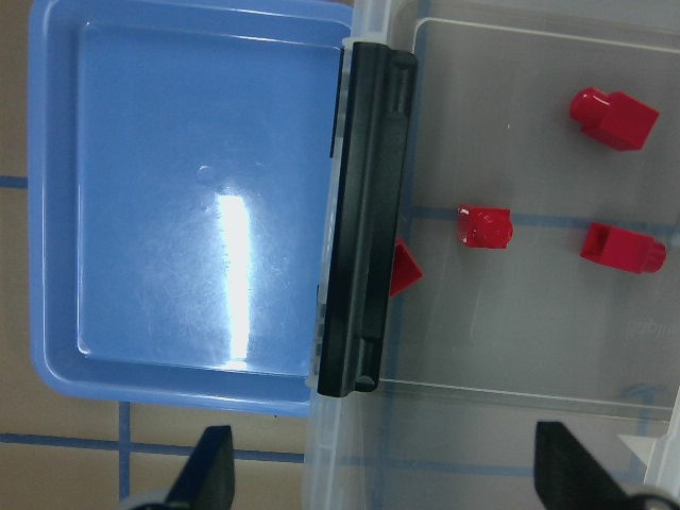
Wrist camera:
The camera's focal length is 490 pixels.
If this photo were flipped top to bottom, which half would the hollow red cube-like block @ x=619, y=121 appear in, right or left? Right
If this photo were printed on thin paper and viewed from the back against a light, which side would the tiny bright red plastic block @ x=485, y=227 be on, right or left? Left
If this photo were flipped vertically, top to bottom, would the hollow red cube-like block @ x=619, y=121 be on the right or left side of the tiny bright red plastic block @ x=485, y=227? Right
